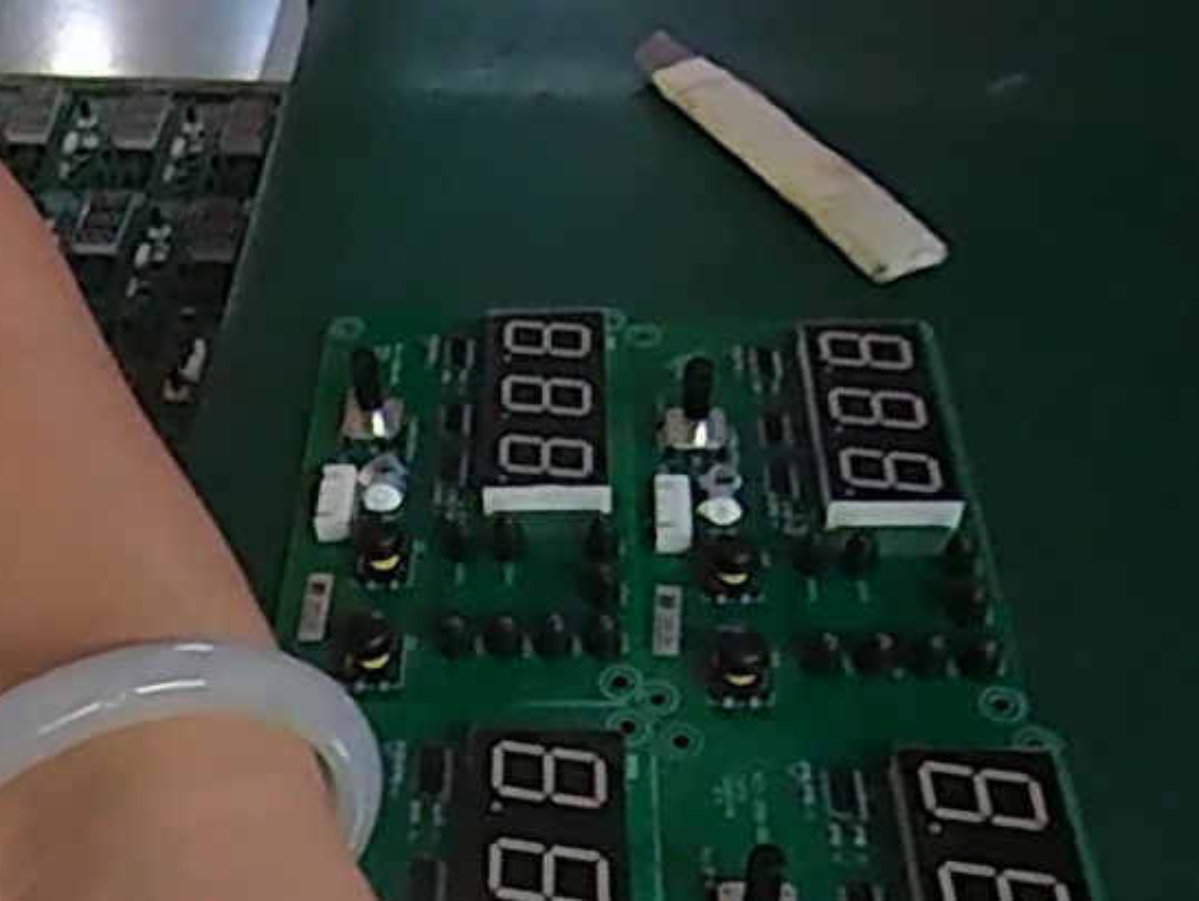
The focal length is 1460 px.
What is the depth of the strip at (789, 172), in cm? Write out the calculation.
Edges: (683, 60), (921, 269)
Real span ≈ 9.2 cm
Span in pixels = √((921 - 683)² + (269 - 60)²) = 317 px
Distance from the camera = focal length × real span / span in pixels = 1460 × 9.2 / 317 = 42.4 cm
